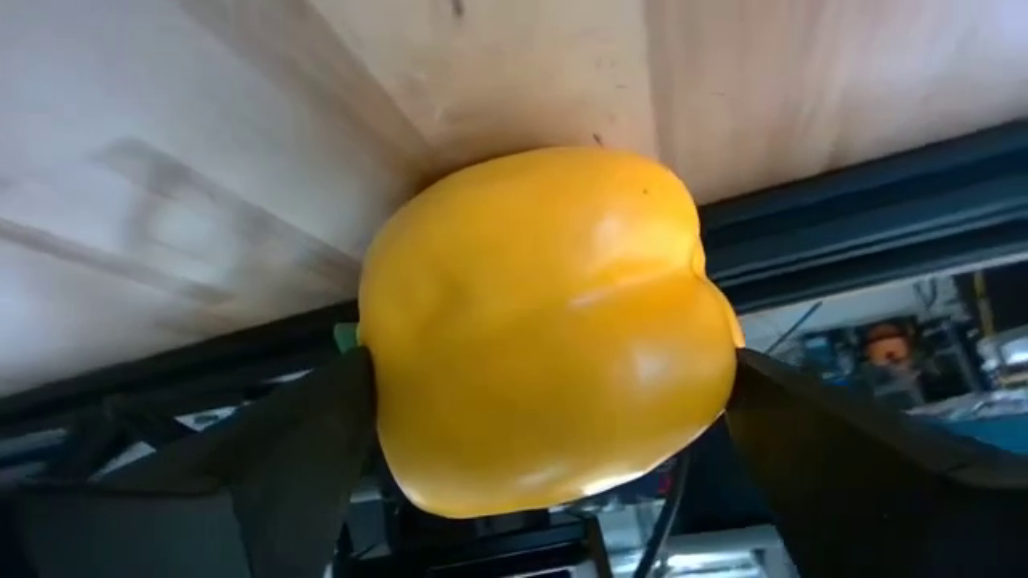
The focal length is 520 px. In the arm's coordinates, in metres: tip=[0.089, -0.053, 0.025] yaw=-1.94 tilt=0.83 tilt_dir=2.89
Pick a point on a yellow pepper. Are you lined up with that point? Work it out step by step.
Yellow pepper: at (545, 328)
Spot straight below the gripper: (536, 194)
Gap right in the picture ≈ -0.004 m
Gap up in the picture ≈ 0.025 m, after correcting for the viewing angle (in raw pixels, the point is below the landing spot)
Picture right, in the arm's axes = (cos(yaw), sin(yaw)) = (cos(-1.94), sin(-1.94)) = (-0.361, -0.933)
Picture up, in the arm's axes = (-sin(yaw), cos(yaw)) = (0.933, -0.361)
Move = gap right · picture right + gap up · picture up = -0.004 · (-0.361, -0.933) + 0.025 · (0.933, -0.361) = (0.025, -0.005) m
New position = tip + move = (0.089, -0.053) + (0.025, -0.005) = (0.114, -0.058) m
Distance to move = √(0.025² + (-0.005)²) = 0.025 m
Lined up (within 0.02 m)? 0.025 ≥ 0.02, so no
